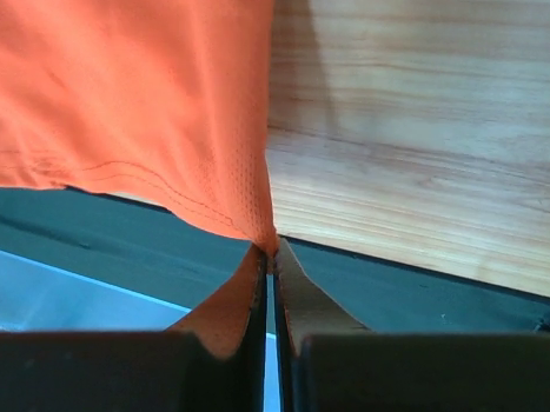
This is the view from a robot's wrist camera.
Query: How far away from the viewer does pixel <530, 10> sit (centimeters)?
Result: 9.1
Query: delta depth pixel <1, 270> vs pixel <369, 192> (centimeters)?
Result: 27.0
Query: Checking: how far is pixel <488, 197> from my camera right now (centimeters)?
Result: 13.9
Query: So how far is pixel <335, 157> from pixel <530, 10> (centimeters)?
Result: 7.0
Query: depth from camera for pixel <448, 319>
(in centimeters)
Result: 20.9
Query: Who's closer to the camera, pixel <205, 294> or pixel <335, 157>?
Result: pixel <335, 157>
